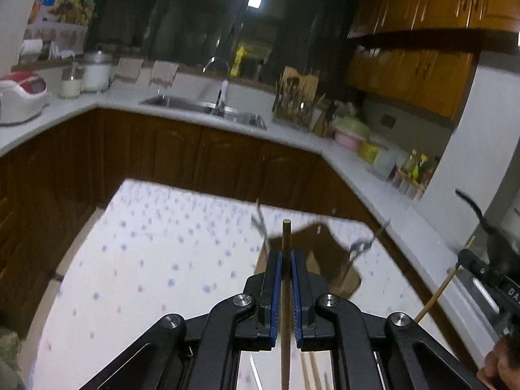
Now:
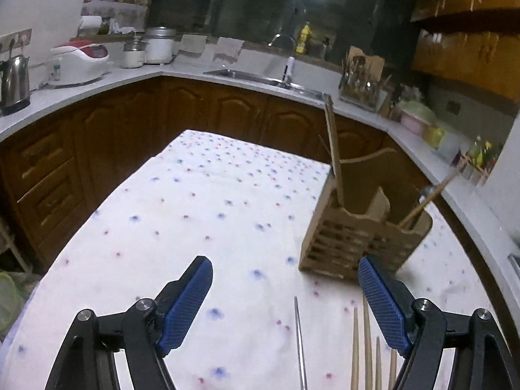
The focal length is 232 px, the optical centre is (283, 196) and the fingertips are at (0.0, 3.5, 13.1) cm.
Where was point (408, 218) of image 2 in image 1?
[338, 278]
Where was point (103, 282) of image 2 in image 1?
[87, 363]
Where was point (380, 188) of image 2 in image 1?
[311, 251]
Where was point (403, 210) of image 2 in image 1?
[333, 270]
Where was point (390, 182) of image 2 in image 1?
[319, 247]
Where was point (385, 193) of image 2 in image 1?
[316, 256]
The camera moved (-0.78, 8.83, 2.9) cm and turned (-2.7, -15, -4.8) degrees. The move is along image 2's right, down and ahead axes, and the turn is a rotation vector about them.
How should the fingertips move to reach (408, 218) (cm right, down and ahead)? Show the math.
In image 1: (338, 278)
Lens distortion: large, but it mostly cancels out here
Corrected for the turn = (338, 278) rotated by (2.7, 15, 4.8) degrees = (399, 281)
Shift in y = 281 - 218 = 63 px
Pixels from centre = 281 - 196 = 85 px
Depth = (focal length * move down - pixels from centre * move ahead) / shift = (232 * 8.83 - 85 * 2.9) / 63 = (2048.56 - 246.5) / 63 = 1802.06 / 63 = 28.6 cm
Right of the camera: about 17.3 cm
Down from the camera: about 3.1 cm
Offset = (right, down, depth) - fingertips = (17.3, 3.1, 28.6) - (0.0, 3.5, 13.1) = (17.3, -0.4, 15.5) cm
If I closed now, would that point be between the fingertips? no
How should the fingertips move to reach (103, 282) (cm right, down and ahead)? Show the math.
In image 1: (87, 363)
Lens distortion: too large to triangulate
Estimated depth: about 20.3 cm
Right of the camera: about -21.9 cm
Down from the camera: about 10.4 cm
Offset = (right, down, depth) - fingertips = (-21.9, 10.4, 20.3) - (0.0, 3.5, 13.1) = (-21.9, 6.9, 7.2) cm
If I closed now, would that point be between the fingertips? no
